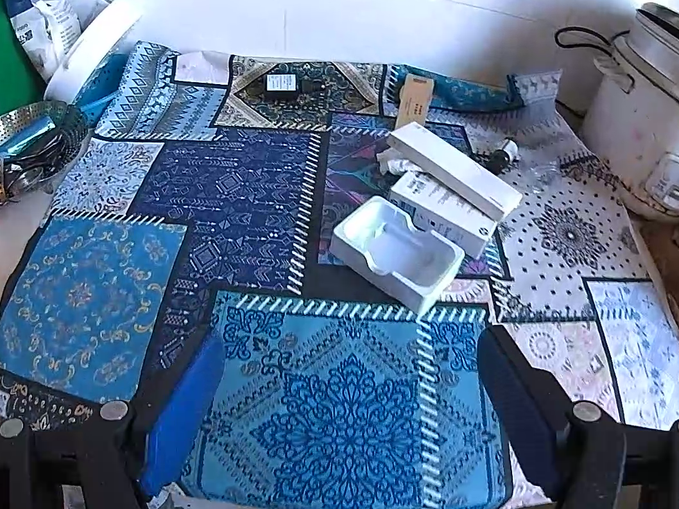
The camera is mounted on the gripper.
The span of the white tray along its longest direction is 111 millimetres.
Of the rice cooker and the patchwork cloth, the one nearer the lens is the patchwork cloth.
